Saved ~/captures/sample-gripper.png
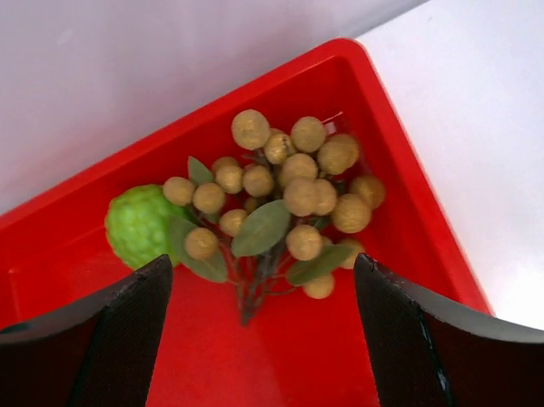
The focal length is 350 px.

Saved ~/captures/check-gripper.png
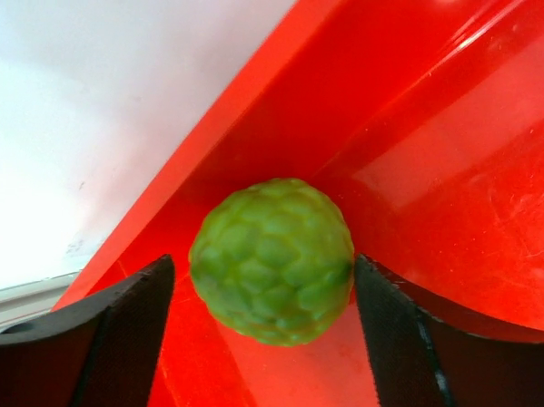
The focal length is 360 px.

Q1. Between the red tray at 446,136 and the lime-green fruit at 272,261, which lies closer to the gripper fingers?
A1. The lime-green fruit

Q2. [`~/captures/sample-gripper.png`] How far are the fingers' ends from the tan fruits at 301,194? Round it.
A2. 8 centimeters

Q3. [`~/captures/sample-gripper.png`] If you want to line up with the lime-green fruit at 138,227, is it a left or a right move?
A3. Left

